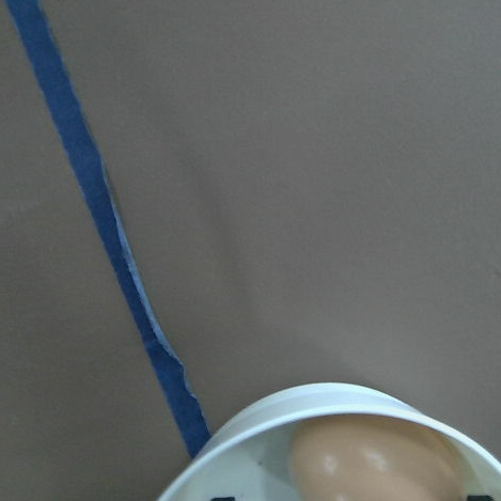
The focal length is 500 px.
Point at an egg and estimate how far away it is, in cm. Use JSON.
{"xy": [349, 457], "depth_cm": 14.4}
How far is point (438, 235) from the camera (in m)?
0.175
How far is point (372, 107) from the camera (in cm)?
16.8
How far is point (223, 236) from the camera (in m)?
0.168
